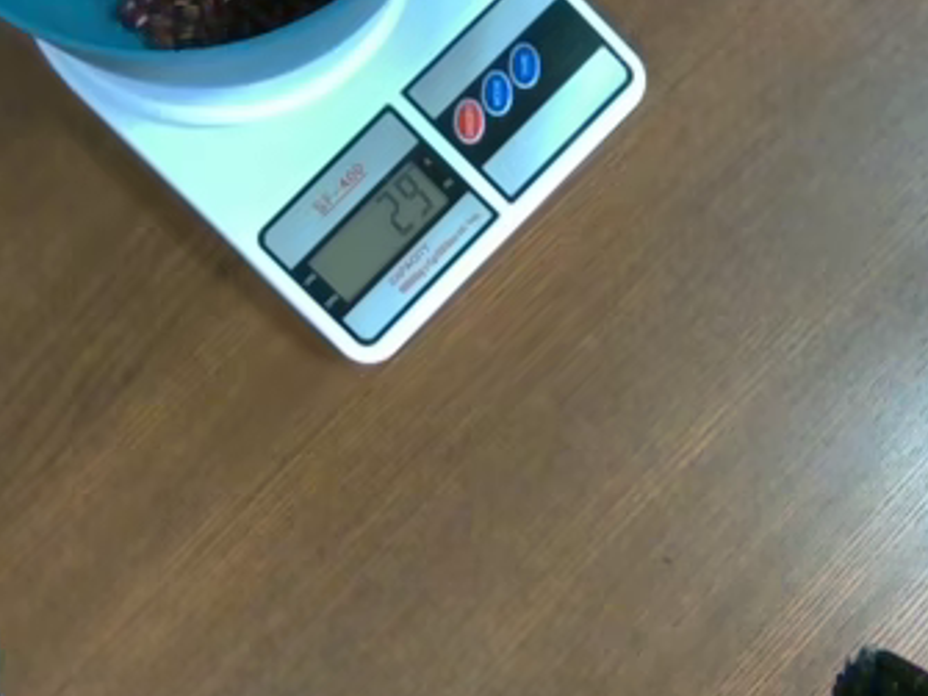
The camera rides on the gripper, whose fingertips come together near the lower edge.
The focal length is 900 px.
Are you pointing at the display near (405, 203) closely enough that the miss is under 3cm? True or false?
True
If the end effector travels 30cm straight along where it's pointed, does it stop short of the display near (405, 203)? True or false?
False
